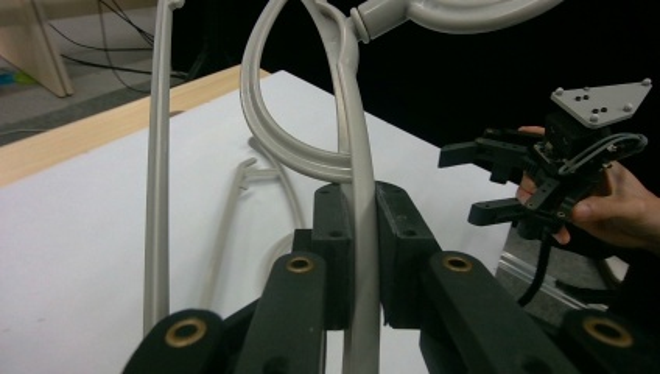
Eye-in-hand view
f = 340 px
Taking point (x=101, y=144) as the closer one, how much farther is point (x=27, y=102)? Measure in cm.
Roughly 103.4 centimetres
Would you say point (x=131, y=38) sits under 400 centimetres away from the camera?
Yes
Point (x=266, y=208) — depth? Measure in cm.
Roughly 42.4 centimetres
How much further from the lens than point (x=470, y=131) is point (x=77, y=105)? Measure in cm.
Roughly 66.9 centimetres
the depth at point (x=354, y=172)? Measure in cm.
Roughly 8.9 centimetres
